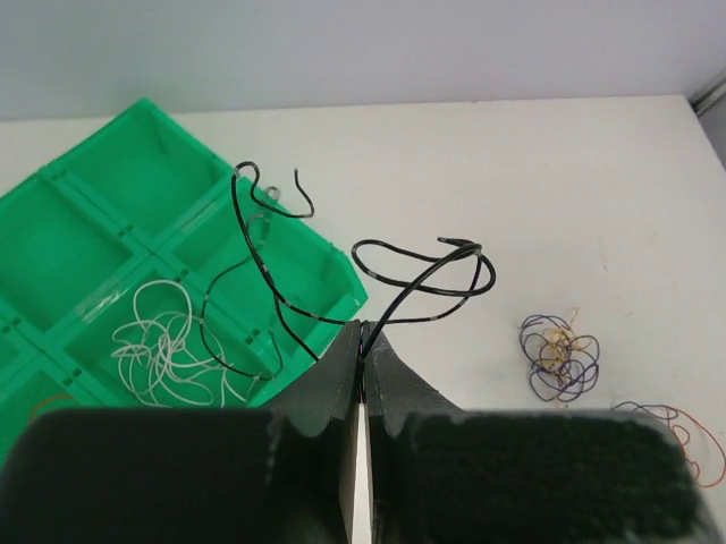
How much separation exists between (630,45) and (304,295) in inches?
22.65

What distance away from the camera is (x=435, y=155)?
618 millimetres

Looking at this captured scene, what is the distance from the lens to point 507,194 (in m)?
0.62

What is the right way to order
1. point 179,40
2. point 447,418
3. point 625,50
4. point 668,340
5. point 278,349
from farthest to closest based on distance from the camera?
point 625,50 → point 668,340 → point 179,40 → point 278,349 → point 447,418

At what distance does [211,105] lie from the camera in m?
0.57

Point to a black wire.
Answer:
[403,257]

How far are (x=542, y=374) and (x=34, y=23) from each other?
64.6 cm

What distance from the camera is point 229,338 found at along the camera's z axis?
16.52 inches

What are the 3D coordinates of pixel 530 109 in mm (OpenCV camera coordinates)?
(254, -262, 684)

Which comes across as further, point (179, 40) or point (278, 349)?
point (179, 40)

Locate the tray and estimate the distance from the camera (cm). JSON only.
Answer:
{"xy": [137, 116], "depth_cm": 49.7}

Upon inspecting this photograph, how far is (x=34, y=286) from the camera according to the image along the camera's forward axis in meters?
0.46

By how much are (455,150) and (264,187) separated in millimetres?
272

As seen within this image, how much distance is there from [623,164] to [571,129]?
95 millimetres

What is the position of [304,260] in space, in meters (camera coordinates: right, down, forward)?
(-0.069, -0.021, 0.498)

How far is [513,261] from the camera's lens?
22.76 inches

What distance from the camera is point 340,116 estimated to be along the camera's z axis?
612 mm

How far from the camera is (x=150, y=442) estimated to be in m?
0.03

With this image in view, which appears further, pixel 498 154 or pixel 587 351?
pixel 498 154
